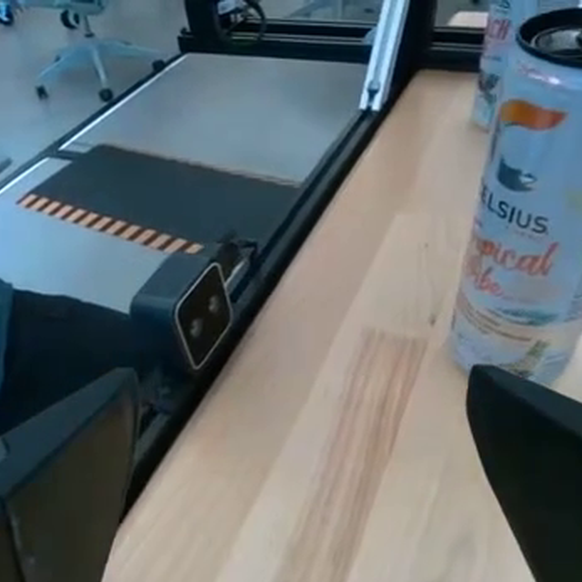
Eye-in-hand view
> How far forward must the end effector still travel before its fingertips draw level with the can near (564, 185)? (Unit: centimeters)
approx. 9 cm
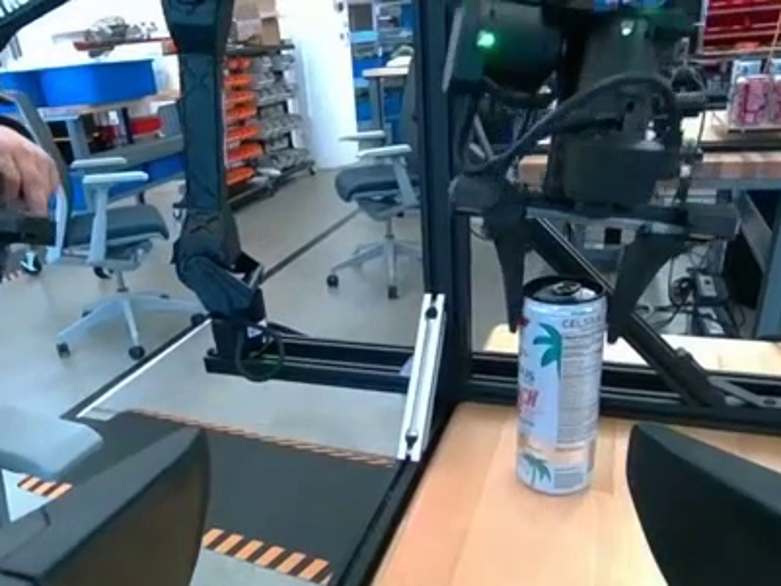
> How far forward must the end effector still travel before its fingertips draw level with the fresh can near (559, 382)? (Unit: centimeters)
approx. 30 cm
